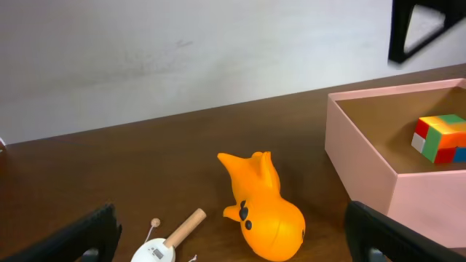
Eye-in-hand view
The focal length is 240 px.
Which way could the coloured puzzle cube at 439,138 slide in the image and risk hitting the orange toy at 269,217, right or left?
left
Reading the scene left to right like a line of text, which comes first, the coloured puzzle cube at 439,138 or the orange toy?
the orange toy
